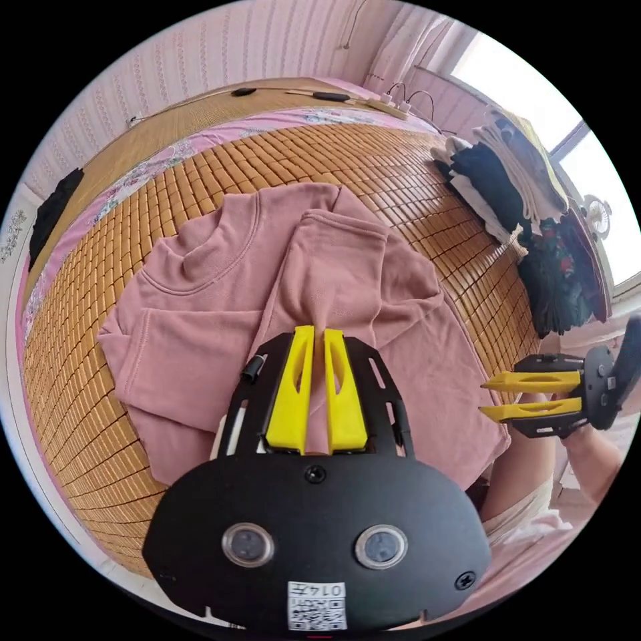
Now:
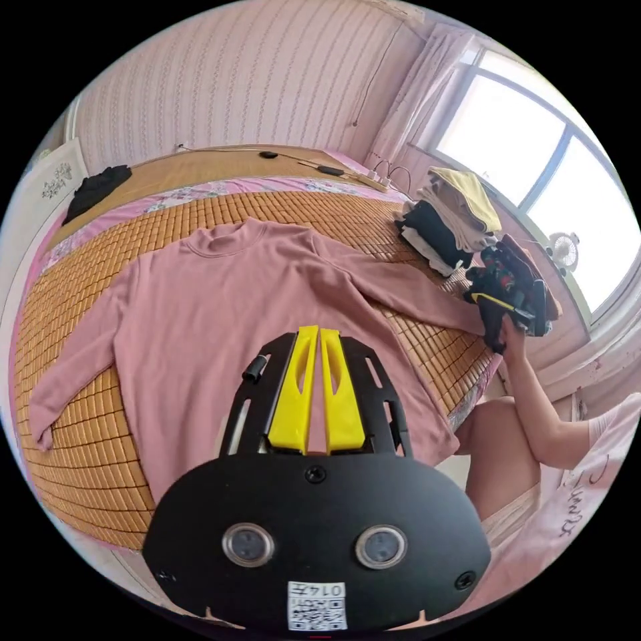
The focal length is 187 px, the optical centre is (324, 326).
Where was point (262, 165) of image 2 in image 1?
[239, 105]
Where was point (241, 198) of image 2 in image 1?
[216, 154]
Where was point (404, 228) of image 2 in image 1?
[453, 174]
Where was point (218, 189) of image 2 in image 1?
[182, 152]
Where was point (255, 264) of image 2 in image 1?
[267, 279]
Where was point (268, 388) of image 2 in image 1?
on the gripper
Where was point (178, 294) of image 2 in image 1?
[168, 366]
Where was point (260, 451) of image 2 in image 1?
on the gripper
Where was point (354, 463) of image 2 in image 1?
on the gripper
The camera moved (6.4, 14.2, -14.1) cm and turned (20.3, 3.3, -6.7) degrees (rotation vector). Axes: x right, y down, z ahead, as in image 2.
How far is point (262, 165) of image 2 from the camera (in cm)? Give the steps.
Same point in image 1: (239, 105)
Lens distortion: too large to triangulate
Depth by eye ≈ 78.1 cm
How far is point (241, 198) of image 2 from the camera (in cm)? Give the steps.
Same point in image 1: (216, 154)
Lens distortion: too large to triangulate
Depth by eye ≈ 52.7 cm
